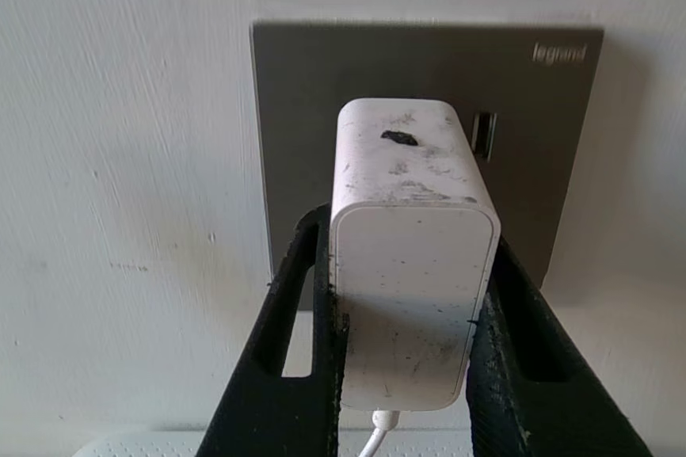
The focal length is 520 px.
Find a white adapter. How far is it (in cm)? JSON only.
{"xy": [415, 228], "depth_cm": 9.3}
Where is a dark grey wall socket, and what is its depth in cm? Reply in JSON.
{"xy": [510, 71], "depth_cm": 14.0}
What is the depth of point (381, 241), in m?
0.10
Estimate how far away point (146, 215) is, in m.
0.18
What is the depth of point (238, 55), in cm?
15.1
